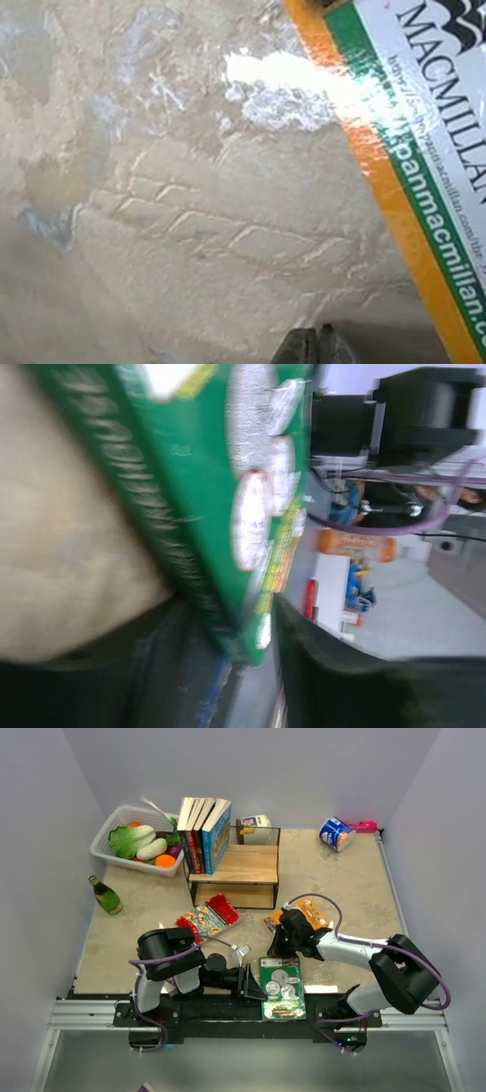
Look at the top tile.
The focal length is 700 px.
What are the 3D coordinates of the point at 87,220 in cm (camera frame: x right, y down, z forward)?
(-3.8, 1.0, 17.7)

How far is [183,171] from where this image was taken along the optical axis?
153 millimetres

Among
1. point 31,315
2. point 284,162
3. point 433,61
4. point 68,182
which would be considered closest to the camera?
point 433,61

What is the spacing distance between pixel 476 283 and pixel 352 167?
3.8 centimetres

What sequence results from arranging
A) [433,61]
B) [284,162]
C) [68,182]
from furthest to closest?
1. [68,182]
2. [284,162]
3. [433,61]

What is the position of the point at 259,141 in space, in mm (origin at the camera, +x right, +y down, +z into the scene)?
(4, -8, 139)

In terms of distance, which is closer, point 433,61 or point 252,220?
point 433,61

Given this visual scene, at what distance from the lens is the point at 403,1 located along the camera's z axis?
90 millimetres

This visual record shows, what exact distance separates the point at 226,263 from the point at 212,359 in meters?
0.03

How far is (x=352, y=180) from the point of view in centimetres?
13.0

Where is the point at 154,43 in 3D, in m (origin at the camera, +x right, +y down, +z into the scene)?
(-0.017, -0.027, 0.145)

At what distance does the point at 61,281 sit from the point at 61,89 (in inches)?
2.17

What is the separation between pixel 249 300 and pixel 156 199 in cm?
3.1

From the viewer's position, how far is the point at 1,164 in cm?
18.8

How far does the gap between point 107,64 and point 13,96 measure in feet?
0.11

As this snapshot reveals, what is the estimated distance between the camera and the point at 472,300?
9.9cm

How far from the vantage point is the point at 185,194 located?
155mm

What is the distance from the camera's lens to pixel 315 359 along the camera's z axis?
12.0 centimetres

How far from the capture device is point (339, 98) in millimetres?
100

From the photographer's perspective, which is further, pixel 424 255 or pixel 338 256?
pixel 338 256

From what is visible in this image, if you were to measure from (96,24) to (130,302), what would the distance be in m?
0.07

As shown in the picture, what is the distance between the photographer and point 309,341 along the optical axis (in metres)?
0.13

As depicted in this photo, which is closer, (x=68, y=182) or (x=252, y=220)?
(x=252, y=220)
